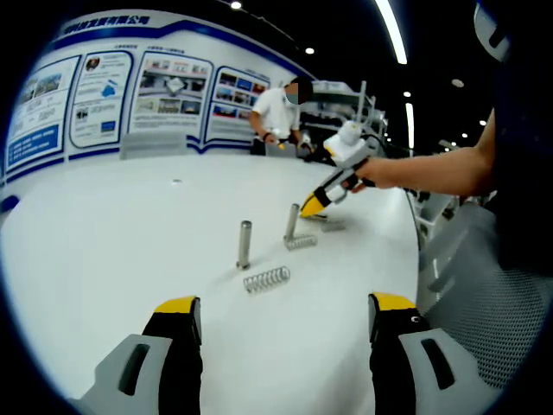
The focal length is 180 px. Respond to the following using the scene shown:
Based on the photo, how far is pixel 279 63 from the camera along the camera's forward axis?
7.456 feet

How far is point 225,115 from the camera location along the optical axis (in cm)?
210.8

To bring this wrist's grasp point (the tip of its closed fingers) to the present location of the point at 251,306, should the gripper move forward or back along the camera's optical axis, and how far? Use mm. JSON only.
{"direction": "forward", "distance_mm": 42}

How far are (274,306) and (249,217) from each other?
0.20 meters

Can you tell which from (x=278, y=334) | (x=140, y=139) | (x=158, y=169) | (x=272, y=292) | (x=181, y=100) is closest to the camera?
(x=278, y=334)

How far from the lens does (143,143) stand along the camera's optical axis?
756 millimetres

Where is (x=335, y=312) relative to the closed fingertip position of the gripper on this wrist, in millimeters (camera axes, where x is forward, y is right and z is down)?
(48, 52, 45)

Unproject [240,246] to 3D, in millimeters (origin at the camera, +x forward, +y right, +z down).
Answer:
(192, -44, 37)

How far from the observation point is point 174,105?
1.56 meters

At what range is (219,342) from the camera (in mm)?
113

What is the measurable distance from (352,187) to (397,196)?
81.7 centimetres

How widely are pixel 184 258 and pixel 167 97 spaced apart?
7.078ft

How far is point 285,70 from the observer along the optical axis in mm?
2424

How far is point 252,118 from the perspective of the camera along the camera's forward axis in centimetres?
142.1

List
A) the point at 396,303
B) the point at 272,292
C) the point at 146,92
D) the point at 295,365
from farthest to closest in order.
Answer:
the point at 146,92 → the point at 272,292 → the point at 295,365 → the point at 396,303

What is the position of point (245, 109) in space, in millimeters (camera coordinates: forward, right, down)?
(2283, -508, -1462)

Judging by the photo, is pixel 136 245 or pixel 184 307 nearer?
pixel 184 307

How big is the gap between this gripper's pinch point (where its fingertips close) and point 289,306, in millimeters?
60

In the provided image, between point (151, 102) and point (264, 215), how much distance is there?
2060 millimetres

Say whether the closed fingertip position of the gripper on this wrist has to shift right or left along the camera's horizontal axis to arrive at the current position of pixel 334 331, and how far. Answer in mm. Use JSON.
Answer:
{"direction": "right", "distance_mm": 46}

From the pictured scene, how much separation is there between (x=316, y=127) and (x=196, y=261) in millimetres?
2533

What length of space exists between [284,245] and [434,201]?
1.35 meters

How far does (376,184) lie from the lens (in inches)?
12.45

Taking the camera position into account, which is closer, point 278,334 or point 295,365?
point 295,365

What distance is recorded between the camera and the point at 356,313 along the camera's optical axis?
16.3 cm

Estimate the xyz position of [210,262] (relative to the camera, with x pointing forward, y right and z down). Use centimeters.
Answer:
(20.3, -8.5, 6.0)

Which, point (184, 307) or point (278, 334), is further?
point (278, 334)
